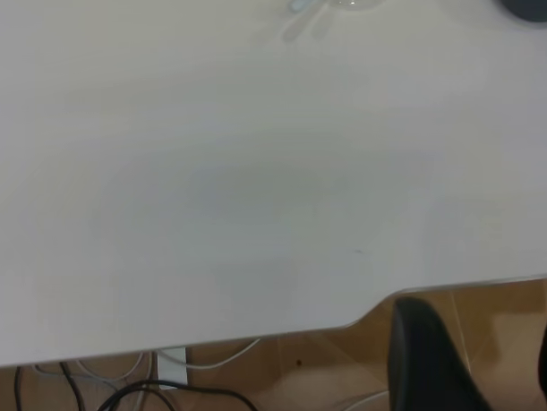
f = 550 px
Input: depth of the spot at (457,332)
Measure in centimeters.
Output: It's 129.5 cm away.
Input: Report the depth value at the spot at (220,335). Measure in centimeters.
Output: About 45.0 cm from the camera.
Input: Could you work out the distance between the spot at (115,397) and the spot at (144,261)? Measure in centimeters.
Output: About 91.3 cm.
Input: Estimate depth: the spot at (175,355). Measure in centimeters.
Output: Looks like 128.0 cm.
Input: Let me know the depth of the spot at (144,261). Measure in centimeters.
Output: It's roughly 47.0 cm from the lens.
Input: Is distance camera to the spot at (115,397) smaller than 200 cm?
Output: yep
